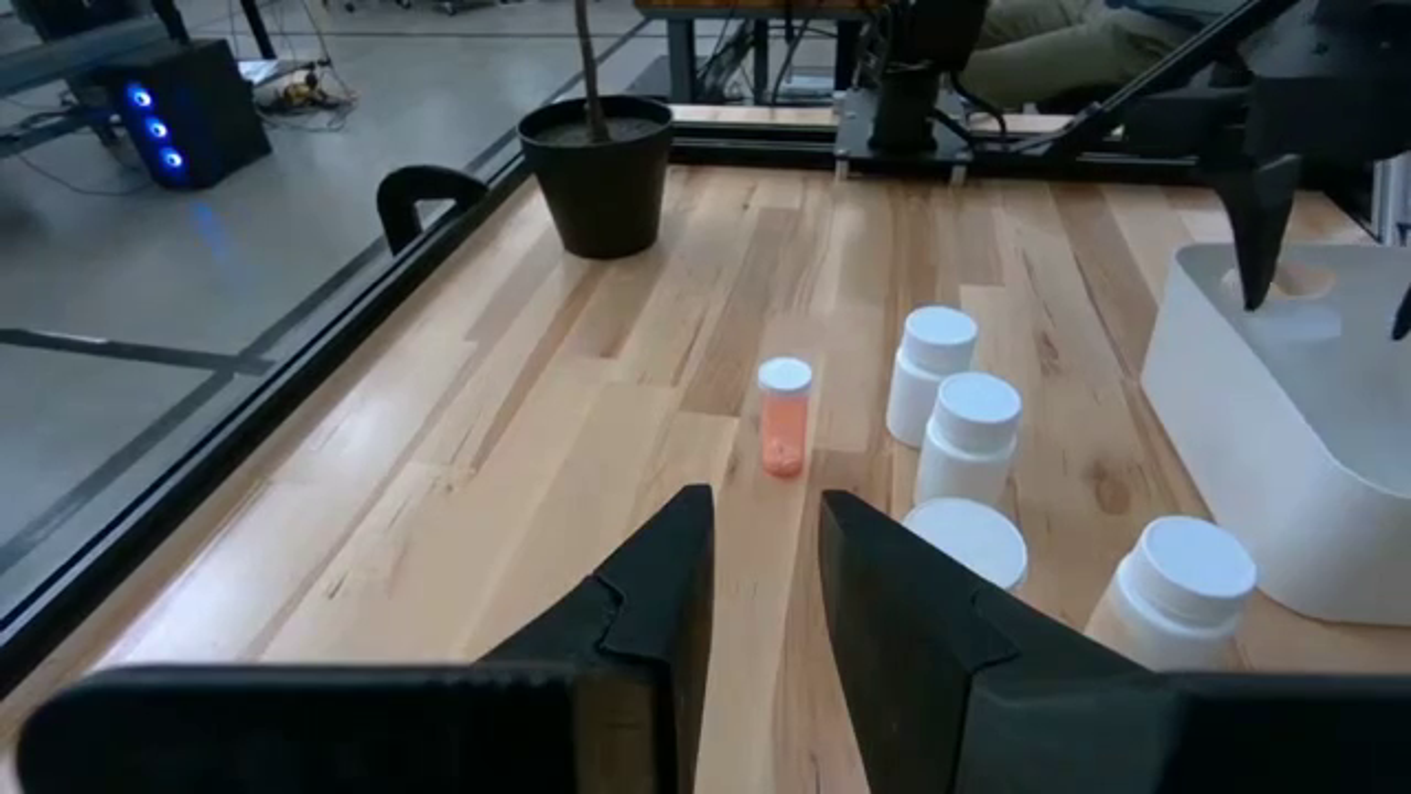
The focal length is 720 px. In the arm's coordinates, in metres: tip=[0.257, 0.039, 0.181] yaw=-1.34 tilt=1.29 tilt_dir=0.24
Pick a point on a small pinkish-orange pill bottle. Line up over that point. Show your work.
Small pinkish-orange pill bottle: at (785, 376)
Where the gripper would land: below the image
Error right in the image ≈ 0.020 m
Error up in the image ≈ 0.212 m
Image right, in the arm's axes = (cos(yaw), sin(yaw)) = (cos(-1.34), sin(-1.34)) = (0.229, -0.973)
Image up, in the arm's axes = (-sin(yaw), cos(yaw)) = (0.973, 0.229)
Move = error right · image right + error up · image up = 0.020 · (0.229, -0.973) + 0.212 · (0.973, 0.229) = (0.211, 0.029) m
Target = tip + move = (0.257, 0.039) + (0.211, 0.029) = (0.468, 0.068) m
Distance to move = √(0.211² + 0.029²) = 0.213 m
Lined up before the move (within 0.02 m)? 0.213 ≥ 0.02, so no
